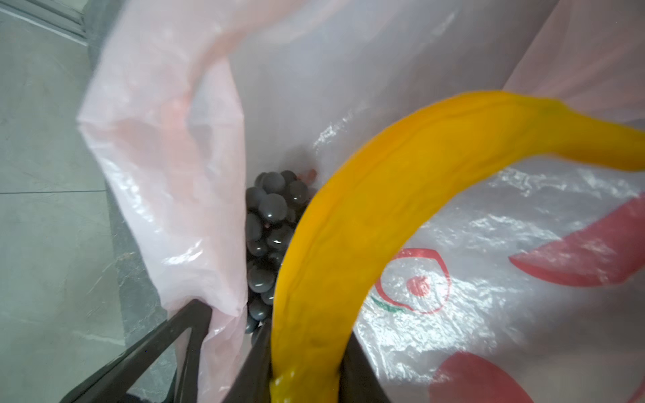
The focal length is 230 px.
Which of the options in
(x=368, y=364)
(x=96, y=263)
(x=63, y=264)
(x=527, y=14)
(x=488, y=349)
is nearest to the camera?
(x=368, y=364)

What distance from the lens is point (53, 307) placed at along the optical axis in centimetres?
37.5

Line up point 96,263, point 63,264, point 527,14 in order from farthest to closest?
point 96,263, point 63,264, point 527,14

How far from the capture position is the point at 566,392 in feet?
0.410

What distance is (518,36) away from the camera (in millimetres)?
122

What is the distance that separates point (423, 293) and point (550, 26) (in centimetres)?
15.6

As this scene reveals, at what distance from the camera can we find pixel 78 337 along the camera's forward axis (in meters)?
0.397

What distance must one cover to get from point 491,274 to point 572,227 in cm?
4.4

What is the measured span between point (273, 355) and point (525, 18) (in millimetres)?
192

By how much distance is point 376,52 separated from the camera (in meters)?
0.156

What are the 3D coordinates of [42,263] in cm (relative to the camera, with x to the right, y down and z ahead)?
(-43.4, 9.3, 36.7)

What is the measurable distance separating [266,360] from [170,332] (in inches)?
3.53

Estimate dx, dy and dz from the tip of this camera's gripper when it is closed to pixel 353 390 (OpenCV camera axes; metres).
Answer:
(0.014, -0.001, -0.031)

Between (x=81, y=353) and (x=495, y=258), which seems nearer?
(x=495, y=258)

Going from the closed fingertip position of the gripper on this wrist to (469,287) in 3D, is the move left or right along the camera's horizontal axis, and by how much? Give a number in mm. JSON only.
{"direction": "right", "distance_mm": 103}

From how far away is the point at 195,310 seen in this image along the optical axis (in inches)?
5.45

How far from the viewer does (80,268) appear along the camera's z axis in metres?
0.405

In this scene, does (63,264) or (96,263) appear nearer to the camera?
(63,264)

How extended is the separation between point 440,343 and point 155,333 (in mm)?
179

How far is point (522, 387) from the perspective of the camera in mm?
134

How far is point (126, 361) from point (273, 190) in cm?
11.7

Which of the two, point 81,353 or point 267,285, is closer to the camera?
point 267,285

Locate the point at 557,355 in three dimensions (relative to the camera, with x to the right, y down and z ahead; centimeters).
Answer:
(13.8, 7.9, 12.5)

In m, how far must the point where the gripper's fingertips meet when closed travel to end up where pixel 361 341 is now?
0.110

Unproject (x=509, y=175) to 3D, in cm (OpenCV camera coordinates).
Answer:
(11.6, -1.4, 12.9)

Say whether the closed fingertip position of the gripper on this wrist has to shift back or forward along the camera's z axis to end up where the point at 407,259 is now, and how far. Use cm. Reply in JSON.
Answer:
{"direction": "forward", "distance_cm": 6.5}

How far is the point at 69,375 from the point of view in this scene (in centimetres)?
38.4
